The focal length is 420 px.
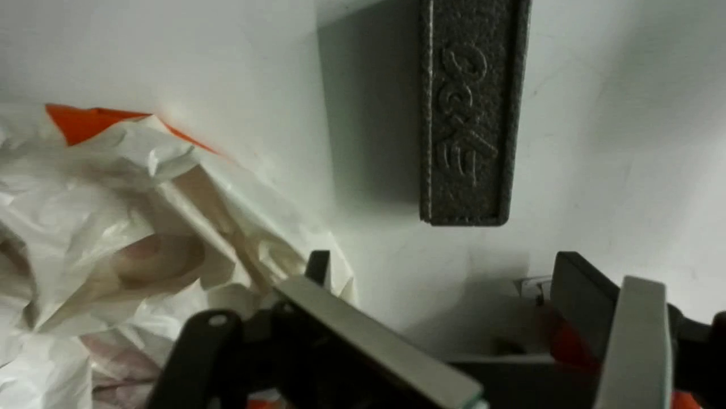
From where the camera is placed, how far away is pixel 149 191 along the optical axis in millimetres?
252

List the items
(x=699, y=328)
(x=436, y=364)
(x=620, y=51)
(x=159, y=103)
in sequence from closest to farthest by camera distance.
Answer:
(x=436, y=364) < (x=699, y=328) < (x=620, y=51) < (x=159, y=103)

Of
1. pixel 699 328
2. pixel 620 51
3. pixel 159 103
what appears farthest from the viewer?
pixel 159 103

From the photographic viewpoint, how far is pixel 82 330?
0.262 meters

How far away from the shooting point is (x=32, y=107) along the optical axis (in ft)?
0.803

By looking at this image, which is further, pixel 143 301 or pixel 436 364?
pixel 143 301

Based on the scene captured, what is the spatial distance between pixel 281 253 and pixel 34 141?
6.16 inches

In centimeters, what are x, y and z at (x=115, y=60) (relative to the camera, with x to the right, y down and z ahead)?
(-14.7, -8.6, 24.5)

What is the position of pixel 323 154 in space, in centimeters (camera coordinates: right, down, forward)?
(-2.6, -3.3, 25.8)

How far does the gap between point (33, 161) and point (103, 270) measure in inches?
3.12

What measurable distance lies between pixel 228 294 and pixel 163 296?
39 millimetres

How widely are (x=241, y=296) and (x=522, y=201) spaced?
191mm

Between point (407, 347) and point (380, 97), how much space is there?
0.175 m

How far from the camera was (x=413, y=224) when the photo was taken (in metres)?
0.275

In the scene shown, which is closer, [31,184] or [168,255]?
[31,184]

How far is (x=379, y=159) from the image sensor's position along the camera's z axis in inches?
10.06

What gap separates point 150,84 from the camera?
250 millimetres

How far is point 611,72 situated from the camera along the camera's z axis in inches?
8.57

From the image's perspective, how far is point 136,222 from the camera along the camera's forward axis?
262mm

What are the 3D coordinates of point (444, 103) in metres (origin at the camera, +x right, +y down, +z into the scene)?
(0.040, -0.051, 0.207)

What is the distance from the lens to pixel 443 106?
20.8 centimetres

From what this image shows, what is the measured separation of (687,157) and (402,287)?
0.621 ft
